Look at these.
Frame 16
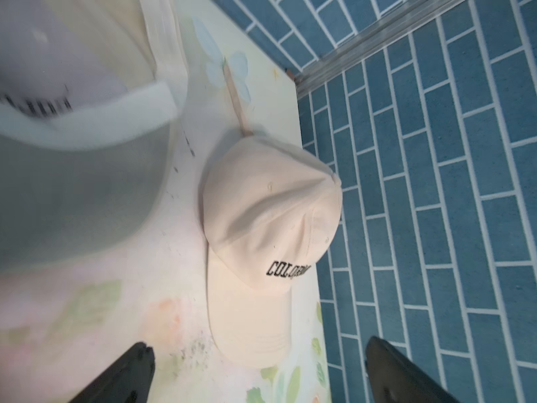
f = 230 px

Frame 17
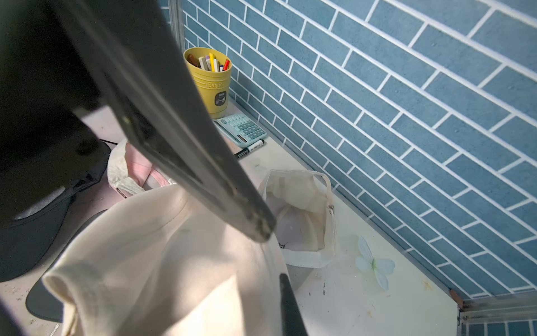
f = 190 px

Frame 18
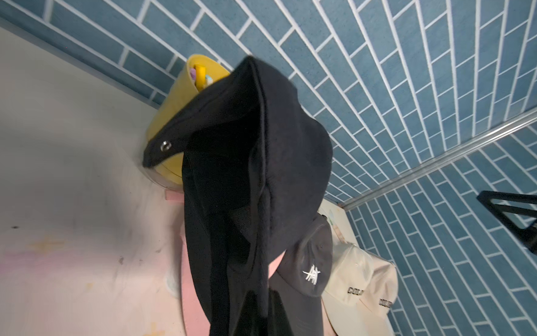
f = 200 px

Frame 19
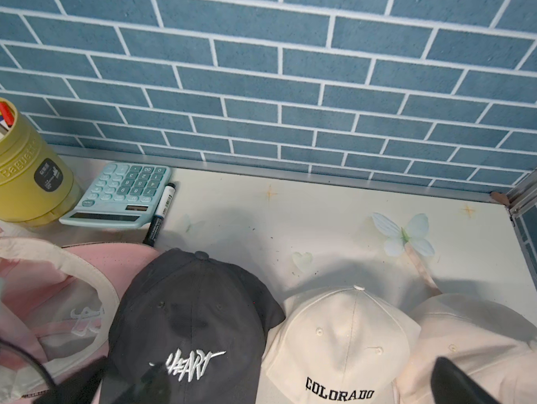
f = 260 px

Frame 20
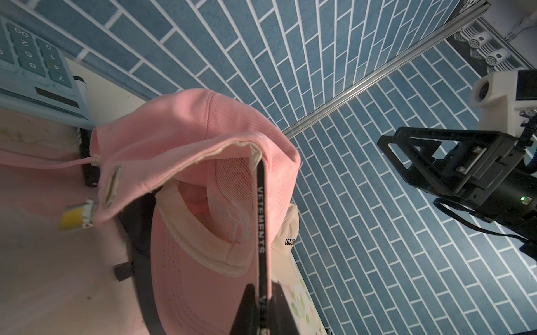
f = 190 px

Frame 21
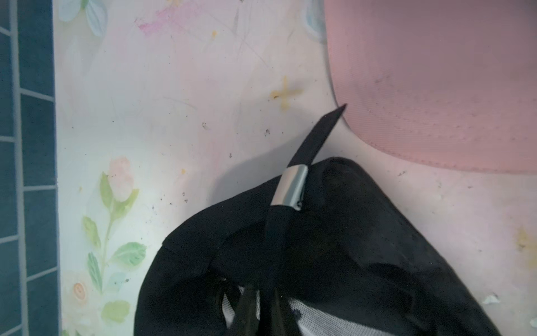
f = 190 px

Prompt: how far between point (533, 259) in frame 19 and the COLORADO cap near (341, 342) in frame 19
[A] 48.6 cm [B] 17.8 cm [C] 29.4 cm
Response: [A]

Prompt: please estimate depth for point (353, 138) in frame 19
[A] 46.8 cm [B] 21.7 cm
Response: [A]

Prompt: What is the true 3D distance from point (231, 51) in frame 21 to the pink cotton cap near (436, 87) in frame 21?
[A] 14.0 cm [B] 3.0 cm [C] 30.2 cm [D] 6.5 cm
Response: [A]

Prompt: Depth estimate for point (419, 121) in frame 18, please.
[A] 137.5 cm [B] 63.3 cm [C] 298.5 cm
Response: [B]

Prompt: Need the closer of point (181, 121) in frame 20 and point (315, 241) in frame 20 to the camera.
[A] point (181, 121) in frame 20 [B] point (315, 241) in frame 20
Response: [A]

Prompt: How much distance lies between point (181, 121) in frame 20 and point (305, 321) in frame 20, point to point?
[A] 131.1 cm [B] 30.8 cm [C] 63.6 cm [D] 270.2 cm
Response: [C]

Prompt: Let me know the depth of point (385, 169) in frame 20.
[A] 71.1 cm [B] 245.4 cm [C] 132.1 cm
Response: [A]

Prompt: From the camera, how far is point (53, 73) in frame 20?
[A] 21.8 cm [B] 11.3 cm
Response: [A]

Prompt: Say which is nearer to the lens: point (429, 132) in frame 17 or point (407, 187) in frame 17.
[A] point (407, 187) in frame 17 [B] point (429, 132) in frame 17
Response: [B]

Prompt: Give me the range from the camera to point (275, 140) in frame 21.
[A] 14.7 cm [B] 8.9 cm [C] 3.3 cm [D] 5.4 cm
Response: [A]

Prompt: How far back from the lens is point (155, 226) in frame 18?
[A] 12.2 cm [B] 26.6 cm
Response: [B]

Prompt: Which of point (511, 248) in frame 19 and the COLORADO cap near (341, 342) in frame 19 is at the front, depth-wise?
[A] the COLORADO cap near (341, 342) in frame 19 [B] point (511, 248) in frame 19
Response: [A]

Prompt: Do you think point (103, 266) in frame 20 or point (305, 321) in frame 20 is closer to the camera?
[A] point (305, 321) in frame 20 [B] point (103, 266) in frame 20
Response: [B]

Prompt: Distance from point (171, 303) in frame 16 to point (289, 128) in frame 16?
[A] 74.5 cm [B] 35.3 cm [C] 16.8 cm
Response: [B]

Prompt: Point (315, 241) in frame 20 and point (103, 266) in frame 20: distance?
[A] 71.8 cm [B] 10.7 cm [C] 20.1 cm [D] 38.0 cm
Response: [A]

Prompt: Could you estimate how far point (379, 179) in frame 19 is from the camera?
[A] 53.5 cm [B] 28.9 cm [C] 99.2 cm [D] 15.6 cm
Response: [A]

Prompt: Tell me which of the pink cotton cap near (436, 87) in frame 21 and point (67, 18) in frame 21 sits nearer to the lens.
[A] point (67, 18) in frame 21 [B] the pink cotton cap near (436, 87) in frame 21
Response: [B]

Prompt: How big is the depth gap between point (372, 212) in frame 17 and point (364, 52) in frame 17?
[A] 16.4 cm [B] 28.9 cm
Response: [A]

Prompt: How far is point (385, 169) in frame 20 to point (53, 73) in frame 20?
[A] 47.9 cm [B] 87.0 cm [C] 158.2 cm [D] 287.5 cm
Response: [B]

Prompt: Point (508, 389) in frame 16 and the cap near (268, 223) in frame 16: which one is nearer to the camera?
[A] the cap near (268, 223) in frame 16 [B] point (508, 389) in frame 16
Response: [A]

